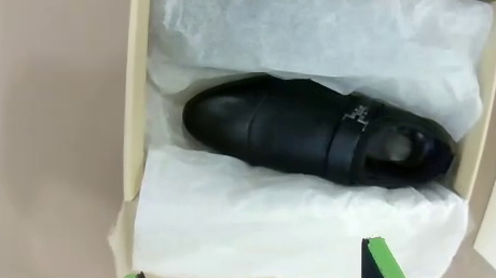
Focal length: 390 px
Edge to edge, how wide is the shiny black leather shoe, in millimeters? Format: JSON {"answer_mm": 79}
